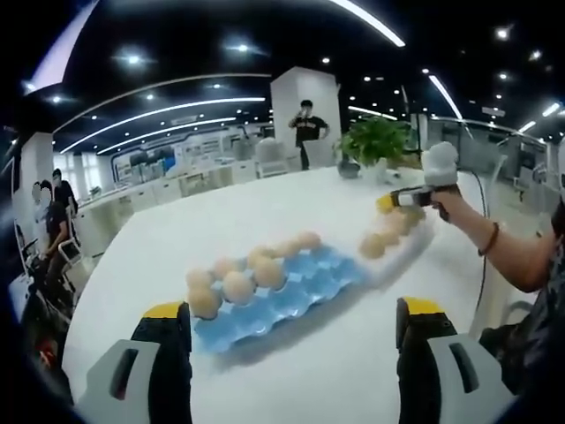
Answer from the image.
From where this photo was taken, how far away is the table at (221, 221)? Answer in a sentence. The camera is 56.3 cm from the table at (221, 221).
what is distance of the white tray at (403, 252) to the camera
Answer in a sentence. The camera is 27.5 cm from the white tray at (403, 252).
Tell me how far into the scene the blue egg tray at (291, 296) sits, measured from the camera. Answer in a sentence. Its depth is about 22.2 cm.
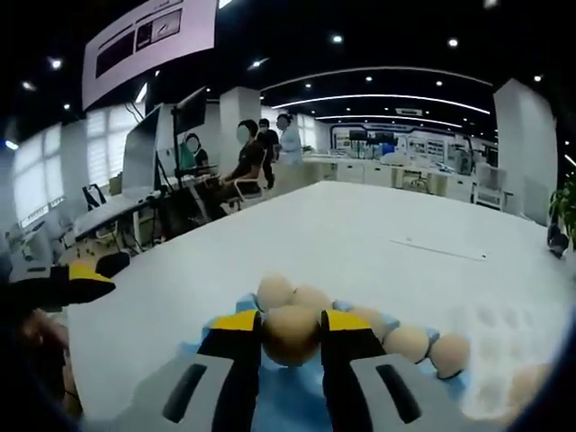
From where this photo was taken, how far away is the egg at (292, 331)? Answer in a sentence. The camera is 9.1 cm from the egg at (292, 331).
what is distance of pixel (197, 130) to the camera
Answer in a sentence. The camera is 394.3 cm from pixel (197, 130).
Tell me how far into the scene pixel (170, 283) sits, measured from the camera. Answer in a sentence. Its depth is about 26.2 cm.
